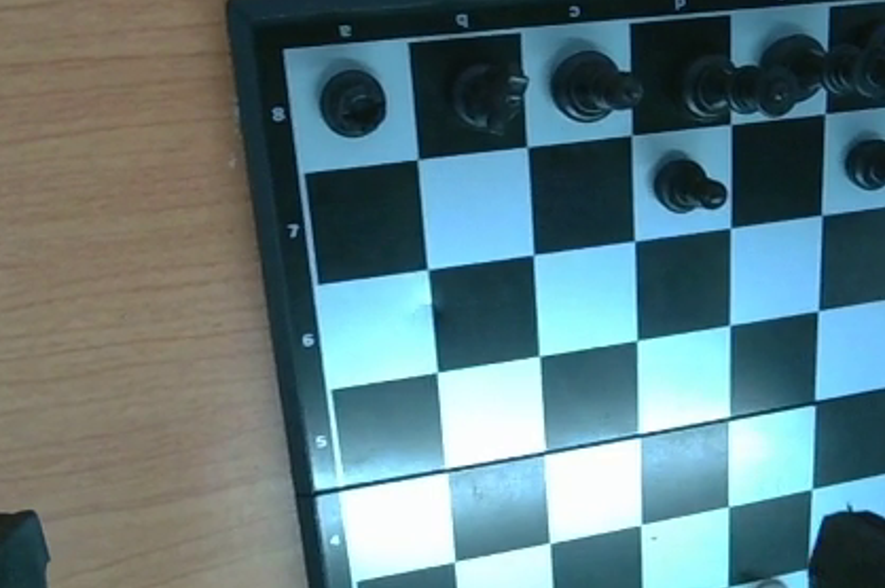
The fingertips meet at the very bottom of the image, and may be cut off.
the board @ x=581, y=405 forward separation from the fingertips along the gripper's axis: 143 millimetres
the board lateral offset from jaws: right: 47 millimetres
left/right shift for the black pawn @ x=682, y=187: right: 72 millimetres
